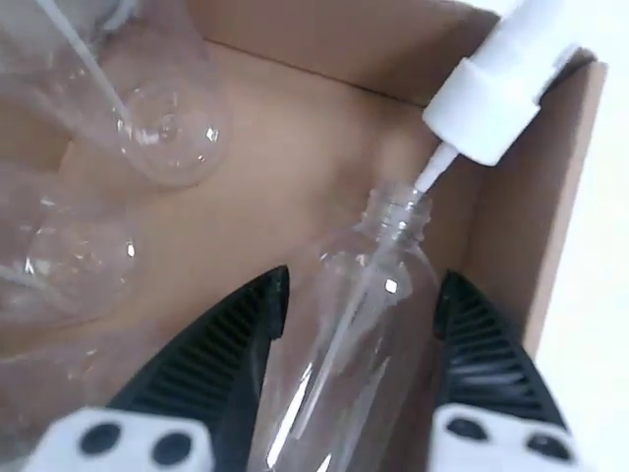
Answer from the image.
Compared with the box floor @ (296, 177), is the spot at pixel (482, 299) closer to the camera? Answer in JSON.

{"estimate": true}

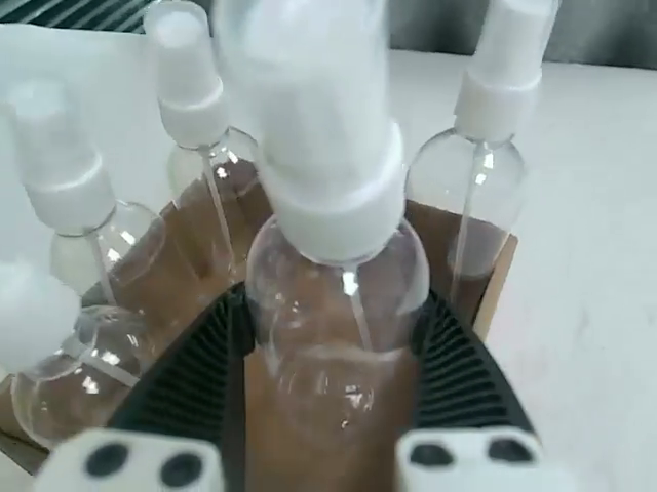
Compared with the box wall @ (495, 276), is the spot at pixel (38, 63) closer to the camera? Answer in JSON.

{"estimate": false}

